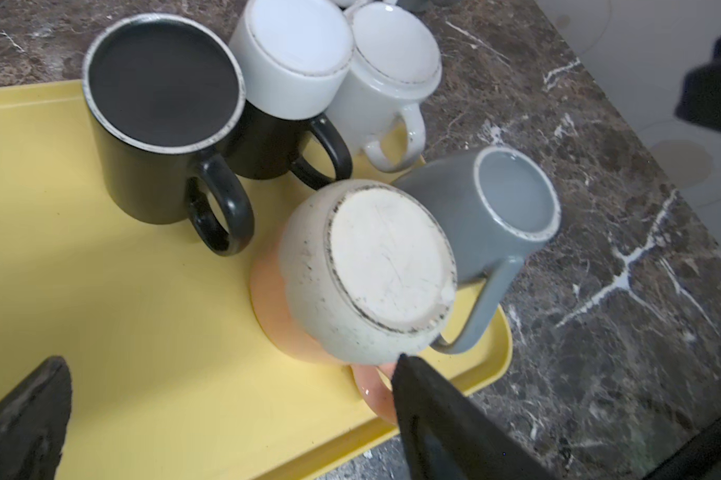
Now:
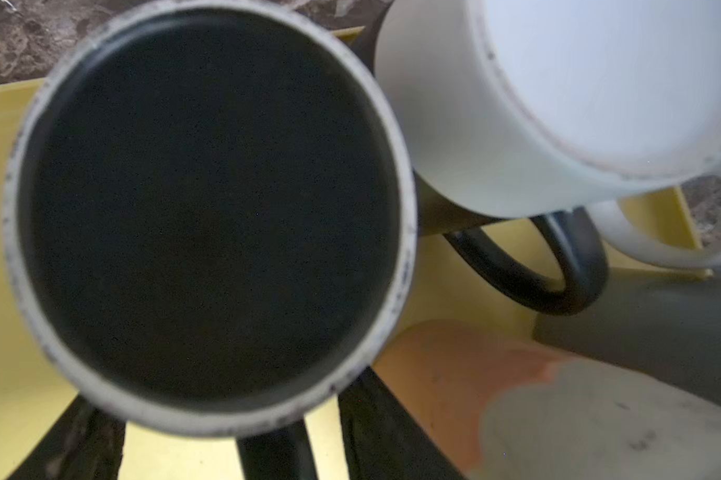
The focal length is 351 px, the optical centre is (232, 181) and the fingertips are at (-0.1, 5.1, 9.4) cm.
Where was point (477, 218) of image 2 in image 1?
[282, 127]
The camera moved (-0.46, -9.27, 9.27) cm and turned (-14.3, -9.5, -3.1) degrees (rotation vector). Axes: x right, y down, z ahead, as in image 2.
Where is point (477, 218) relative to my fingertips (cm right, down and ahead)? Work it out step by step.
Match in image 1: (282, 127)
Lens distortion: small
Without the rotation = (282, 127) rotated by (14.3, 9.5, 3.1) degrees = (356, 32)
Shift in y = 32 - 218 = -186 px
Pixels from centre = 32 - 181 = -149 px
Depth = (focal length · move down - pixels from centre · move ahead) / shift = (351 · (-9.27) - (-149) · 9.27) / (-186) = (-3253.77 - (-1381.23)) / (-186) = -1872.54 / (-186) = 10.1 cm
Right of the camera = (x - centre x) · depth / focal length = (477 - 232) · 10.1 / 351 = 7.0 cm
Down from the camera = (y - centre y) · depth / focal length = (218 - 181) · 10.1 / 351 = 1.1 cm
From the fingertips = (right, down, depth) - fingertips = (7.0, 1.1, 10.1) - (-0.1, 5.1, 9.4) = (7.1, -4.0, 0.7) cm
Would closing now pinch that exact spot? no
